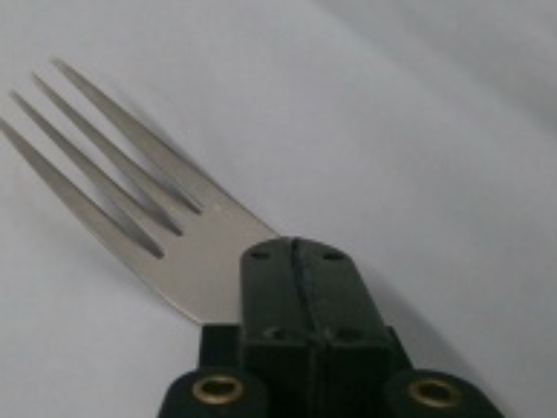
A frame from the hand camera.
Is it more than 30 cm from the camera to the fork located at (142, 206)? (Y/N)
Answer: N
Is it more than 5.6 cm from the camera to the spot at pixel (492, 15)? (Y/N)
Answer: Y
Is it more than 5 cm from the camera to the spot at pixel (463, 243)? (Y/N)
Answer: Y
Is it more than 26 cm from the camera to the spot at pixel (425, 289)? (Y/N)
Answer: N
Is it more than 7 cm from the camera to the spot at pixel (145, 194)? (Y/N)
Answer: Y
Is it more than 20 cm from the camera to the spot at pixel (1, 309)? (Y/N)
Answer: N
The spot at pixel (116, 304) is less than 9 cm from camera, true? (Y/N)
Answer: N
